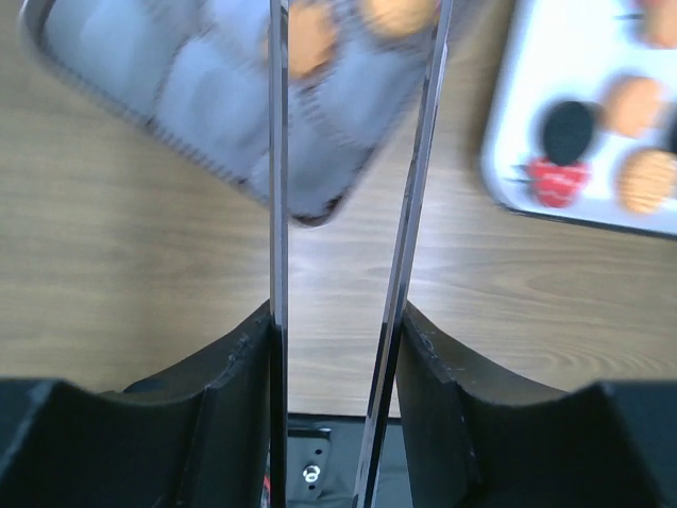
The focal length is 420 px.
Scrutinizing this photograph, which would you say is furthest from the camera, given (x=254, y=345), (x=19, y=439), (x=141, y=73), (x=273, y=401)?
(x=141, y=73)

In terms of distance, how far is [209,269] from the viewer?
0.993 ft

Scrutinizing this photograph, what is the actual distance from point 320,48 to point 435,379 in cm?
21.7

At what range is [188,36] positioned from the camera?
22.9cm

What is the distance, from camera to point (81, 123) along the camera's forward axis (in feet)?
0.856

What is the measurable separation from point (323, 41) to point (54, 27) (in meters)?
0.140

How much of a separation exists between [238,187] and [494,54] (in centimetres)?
19.7

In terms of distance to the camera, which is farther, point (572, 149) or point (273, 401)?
point (572, 149)

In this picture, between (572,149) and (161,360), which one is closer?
(572,149)

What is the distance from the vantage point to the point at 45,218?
0.276m

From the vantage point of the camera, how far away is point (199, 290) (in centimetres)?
30.7

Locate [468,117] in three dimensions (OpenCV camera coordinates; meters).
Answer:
(0.092, -0.097, 0.293)

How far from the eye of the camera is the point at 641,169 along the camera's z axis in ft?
1.009

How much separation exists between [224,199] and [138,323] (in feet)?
0.380

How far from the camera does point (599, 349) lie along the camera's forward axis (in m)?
0.378

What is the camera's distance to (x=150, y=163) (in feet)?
0.899

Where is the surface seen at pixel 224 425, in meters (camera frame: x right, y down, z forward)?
(-0.021, 0.032, 0.077)

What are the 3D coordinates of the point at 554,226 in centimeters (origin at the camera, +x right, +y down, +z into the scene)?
(17.3, -2.2, 33.1)

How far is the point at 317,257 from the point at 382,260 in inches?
1.97

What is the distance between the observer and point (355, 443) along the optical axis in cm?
37.0

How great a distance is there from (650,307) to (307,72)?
36.3cm

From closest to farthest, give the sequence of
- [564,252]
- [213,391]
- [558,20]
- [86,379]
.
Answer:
[213,391], [558,20], [86,379], [564,252]
